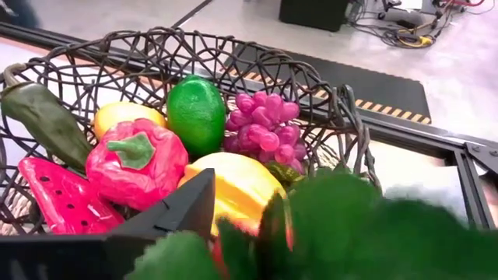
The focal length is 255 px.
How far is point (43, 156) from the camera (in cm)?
23.9
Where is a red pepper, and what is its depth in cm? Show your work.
Pixel: (136, 165)
Edge pixels: (115, 202), (158, 125)
Span in the image = sqrt((158 - 115)^2 + (202 - 125)^2) = 88 px
Actual span: about 6.7 cm
Depth = focal length * actual span / span in the image = 255 * 6.7 / 88 = 19.4 cm
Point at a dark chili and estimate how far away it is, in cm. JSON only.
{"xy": [45, 120], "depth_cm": 20.7}
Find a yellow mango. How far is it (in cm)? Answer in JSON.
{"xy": [233, 183], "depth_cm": 19.6}
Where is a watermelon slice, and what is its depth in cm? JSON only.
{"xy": [60, 204], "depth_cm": 19.0}
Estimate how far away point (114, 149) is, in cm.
19.3
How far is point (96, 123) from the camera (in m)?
0.24
